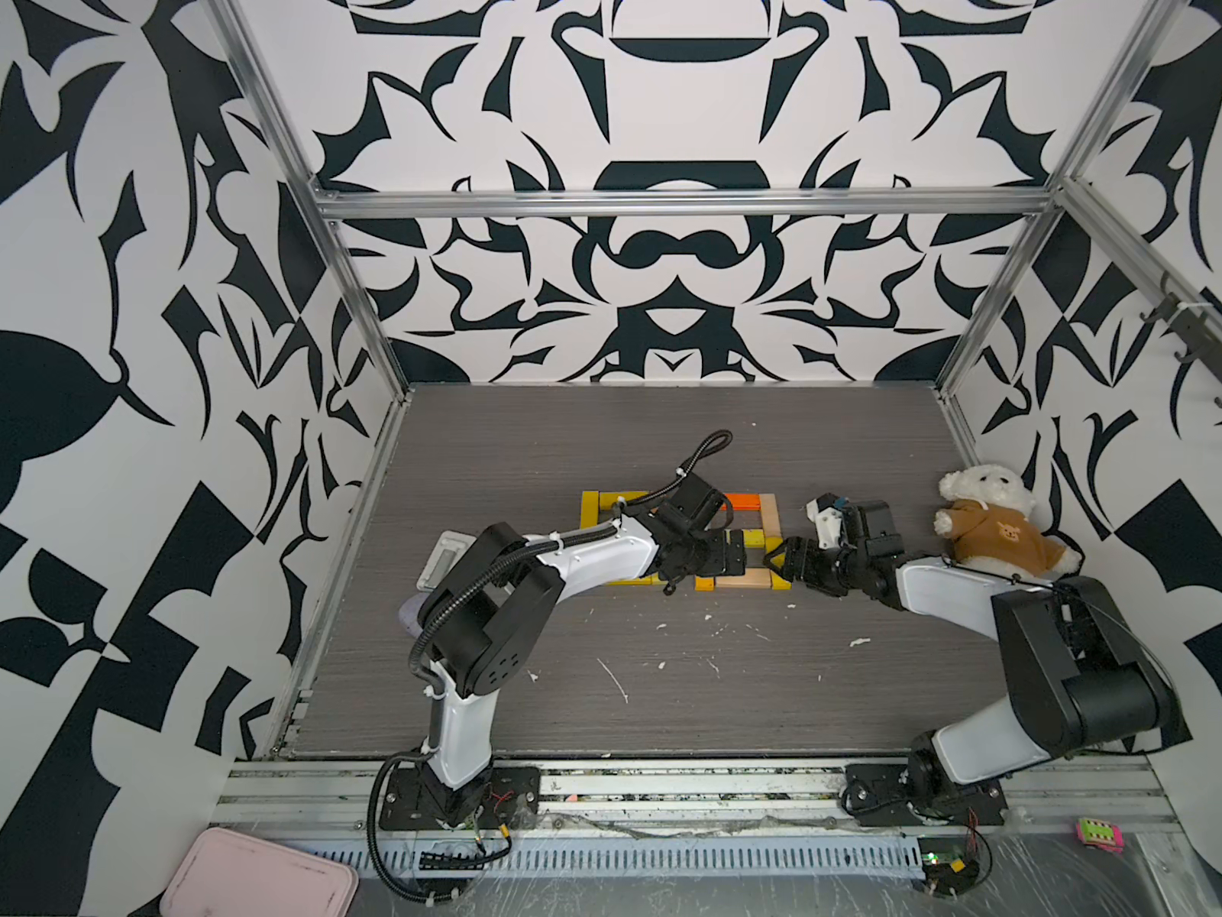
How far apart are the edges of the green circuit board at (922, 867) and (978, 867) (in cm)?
6.6
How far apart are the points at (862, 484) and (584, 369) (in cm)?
61.0
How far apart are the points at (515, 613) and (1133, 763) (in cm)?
88.6
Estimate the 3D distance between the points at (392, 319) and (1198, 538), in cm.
129.8
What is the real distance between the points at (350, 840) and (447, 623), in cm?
44.8
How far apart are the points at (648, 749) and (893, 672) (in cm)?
37.9
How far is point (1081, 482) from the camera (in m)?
0.900
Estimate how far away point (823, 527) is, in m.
0.886
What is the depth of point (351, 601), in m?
0.958
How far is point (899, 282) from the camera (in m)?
1.093
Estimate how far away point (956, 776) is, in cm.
63.3
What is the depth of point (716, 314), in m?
1.145
